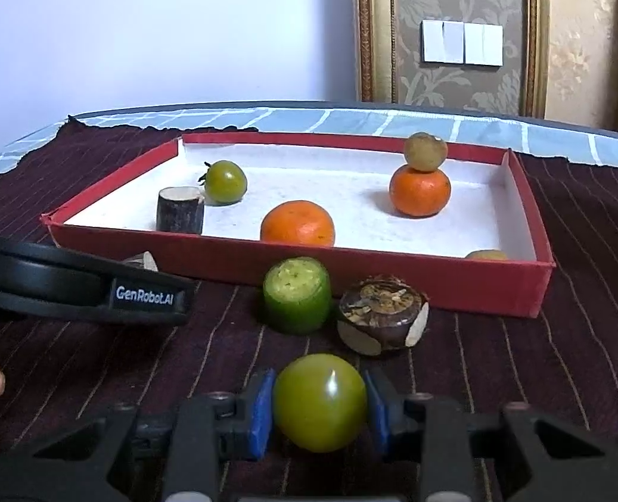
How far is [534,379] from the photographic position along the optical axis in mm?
173

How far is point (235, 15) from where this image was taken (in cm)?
91.6

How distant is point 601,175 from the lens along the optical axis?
375 millimetres

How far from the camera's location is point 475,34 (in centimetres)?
79.7

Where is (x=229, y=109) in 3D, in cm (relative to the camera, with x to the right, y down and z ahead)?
(-13.2, -23.4, 70.1)

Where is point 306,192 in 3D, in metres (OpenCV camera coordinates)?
(-0.002, -0.048, 0.361)

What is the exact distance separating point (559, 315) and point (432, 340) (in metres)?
0.074

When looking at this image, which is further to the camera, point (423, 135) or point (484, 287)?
point (423, 135)

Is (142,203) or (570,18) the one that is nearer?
(142,203)

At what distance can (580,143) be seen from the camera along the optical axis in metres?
0.468

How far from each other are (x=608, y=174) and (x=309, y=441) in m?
0.419

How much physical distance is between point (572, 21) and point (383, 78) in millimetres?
492

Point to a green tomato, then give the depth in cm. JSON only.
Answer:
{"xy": [319, 403], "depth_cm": 12.0}

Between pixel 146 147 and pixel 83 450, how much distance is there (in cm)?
51.8

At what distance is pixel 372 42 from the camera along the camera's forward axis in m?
0.823

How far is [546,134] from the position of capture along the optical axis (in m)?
0.495

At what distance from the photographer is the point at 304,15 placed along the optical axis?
902 mm

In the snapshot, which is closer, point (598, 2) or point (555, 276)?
point (555, 276)
